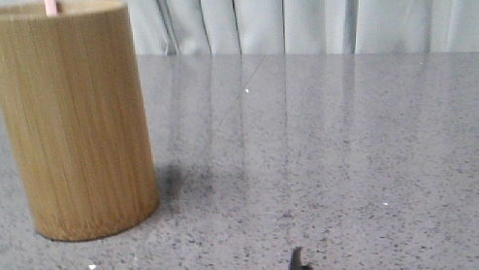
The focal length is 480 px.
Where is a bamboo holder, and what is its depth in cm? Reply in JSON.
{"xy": [65, 78], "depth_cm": 25.4}
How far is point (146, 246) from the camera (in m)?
0.286
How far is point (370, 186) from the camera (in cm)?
34.4
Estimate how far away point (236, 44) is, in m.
0.758
